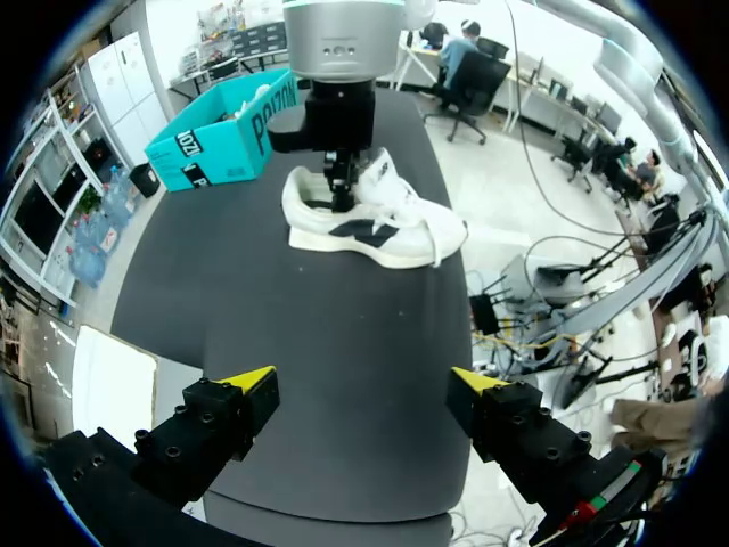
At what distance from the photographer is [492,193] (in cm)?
159.4

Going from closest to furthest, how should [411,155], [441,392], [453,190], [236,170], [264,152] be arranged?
1. [441,392]
2. [236,170]
3. [264,152]
4. [411,155]
5. [453,190]

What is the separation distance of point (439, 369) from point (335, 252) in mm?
237

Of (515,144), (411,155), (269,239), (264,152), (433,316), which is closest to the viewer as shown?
(433,316)

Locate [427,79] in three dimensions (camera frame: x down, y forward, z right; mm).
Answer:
(-2507, 2153, 784)

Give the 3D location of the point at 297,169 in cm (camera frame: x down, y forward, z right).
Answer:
(-16.1, 31.5, -9.8)

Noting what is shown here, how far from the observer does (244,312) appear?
0.328 meters

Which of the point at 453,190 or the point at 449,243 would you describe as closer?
the point at 449,243

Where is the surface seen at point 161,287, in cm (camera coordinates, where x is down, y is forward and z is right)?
(1.5, 33.5, -38.6)

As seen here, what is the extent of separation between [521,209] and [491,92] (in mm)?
1075

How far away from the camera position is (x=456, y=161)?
1728 millimetres

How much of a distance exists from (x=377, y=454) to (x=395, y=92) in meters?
1.069

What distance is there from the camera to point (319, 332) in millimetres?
323

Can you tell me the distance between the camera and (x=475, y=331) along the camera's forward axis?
969 mm

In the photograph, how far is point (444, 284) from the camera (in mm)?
364

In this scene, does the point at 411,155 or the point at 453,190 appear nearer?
the point at 411,155

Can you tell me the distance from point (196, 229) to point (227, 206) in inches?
3.16

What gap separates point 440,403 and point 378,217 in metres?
0.267

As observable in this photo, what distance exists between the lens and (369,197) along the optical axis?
0.304 meters

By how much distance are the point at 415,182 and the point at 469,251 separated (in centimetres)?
100.8

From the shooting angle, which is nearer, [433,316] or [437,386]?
[437,386]

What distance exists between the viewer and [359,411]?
27.8 centimetres

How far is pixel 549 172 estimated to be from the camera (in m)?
1.890
